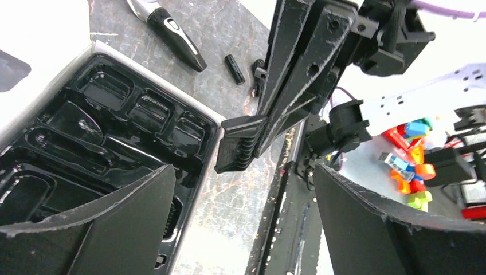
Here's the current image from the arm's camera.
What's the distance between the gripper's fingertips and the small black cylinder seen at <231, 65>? 40.8 centimeters
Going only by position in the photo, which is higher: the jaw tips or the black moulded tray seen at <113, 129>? The black moulded tray seen at <113, 129>
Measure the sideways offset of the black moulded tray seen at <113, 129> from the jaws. Left 16.6 centimeters
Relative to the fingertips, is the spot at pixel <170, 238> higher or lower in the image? Lower
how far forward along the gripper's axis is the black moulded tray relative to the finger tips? 12.7 centimeters
